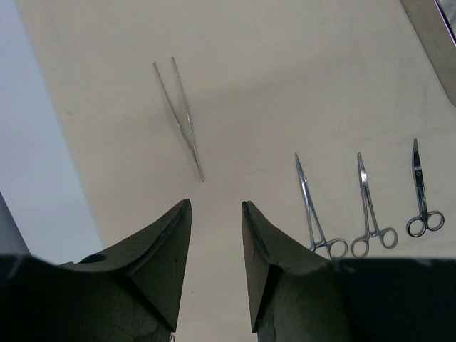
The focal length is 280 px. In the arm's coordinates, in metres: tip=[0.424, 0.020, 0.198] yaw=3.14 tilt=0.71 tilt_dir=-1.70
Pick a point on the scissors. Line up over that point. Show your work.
Scissors: pixel (425, 215)
Going straight down, the gripper lands at: (208, 160)
Gap right in the image ≈ 0.288 m
Gap up in the image ≈ -0.077 m
Image right, in the arm's axes = (cos(yaw), sin(yaw)) = (cos(3.14), sin(3.14)) = (-1.000, 0.002)
Image up, in the arm's axes = (-sin(yaw), cos(yaw)) = (-0.002, -1.000)
Move = gap right * image right + gap up * image up = 0.288 * (-1.000, 0.002) + (-0.077) * (-0.002, -1.000) = (-0.288, 0.078) m
New position = tip + move = (0.424, 0.020) + (-0.288, 0.078) = (0.136, 0.098) m
Length of the move = sqrt((-0.288)^2 + 0.078^2) = 0.298 m
Lined up before the move (within 0.02 m)? 0.298 >= 0.02, so no
